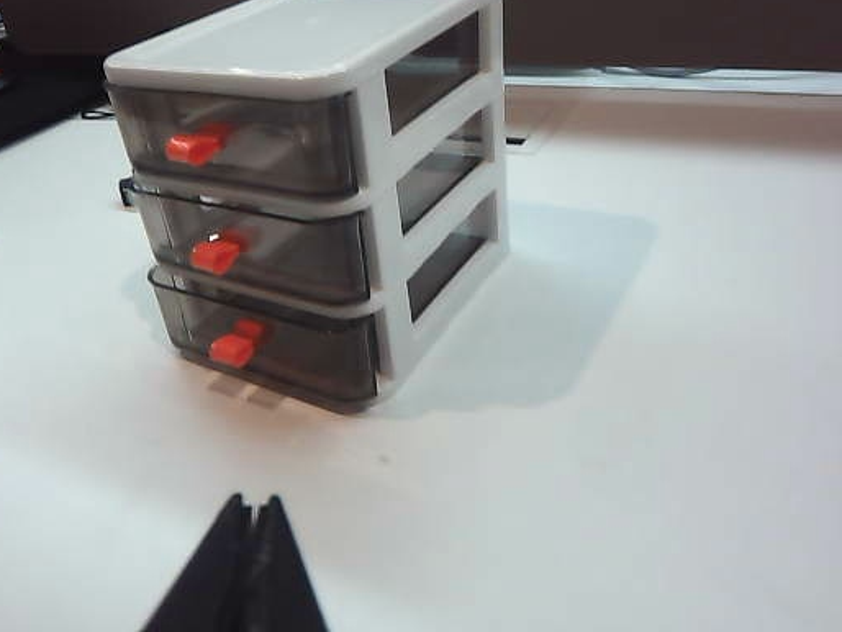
What is the current distance between the fingertips and the drawer at 261,341? (in cm) Roughly is fine. Number only.
26

